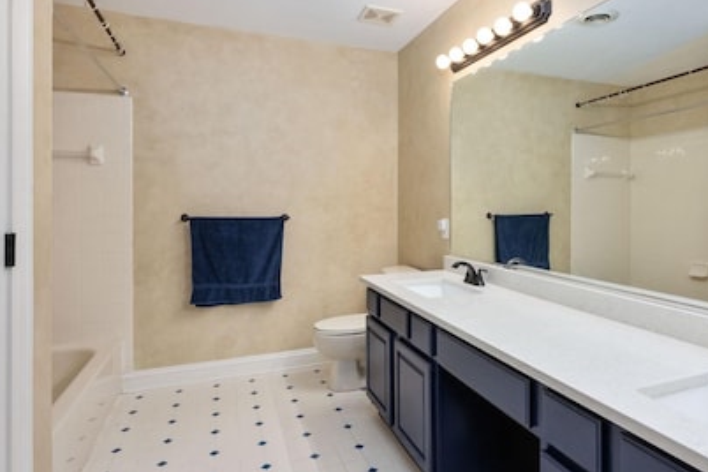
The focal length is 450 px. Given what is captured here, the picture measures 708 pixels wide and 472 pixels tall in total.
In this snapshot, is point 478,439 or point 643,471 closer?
point 643,471

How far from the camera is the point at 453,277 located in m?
2.53

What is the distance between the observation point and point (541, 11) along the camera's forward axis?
1.85 metres

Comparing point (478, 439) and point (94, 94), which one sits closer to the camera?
point (478, 439)

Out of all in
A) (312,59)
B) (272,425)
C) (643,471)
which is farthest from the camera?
(312,59)

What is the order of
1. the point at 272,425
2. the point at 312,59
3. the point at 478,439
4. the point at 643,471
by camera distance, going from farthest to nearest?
the point at 312,59, the point at 272,425, the point at 478,439, the point at 643,471

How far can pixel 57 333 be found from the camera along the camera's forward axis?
3120 millimetres

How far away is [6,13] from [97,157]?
1.76 meters

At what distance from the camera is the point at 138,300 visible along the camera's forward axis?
10.5 feet

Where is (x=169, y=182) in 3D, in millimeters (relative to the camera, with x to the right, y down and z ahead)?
(-1175, -370, 3180)

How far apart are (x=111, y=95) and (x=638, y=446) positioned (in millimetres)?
3270

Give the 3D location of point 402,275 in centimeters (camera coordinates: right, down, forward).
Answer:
(30, 22, 260)

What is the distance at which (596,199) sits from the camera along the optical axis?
5.53 ft

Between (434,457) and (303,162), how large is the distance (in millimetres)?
2206

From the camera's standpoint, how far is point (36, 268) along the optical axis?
1.61 meters

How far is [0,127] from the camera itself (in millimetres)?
1375

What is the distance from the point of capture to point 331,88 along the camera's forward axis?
3.37m

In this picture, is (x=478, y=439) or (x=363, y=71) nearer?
(x=478, y=439)

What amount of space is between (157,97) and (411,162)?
1.73 meters

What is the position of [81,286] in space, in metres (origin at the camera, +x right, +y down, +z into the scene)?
(-1.64, 0.29, 3.13)

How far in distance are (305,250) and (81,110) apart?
1640 mm

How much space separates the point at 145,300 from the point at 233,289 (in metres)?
0.54

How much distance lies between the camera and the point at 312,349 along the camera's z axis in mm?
3481
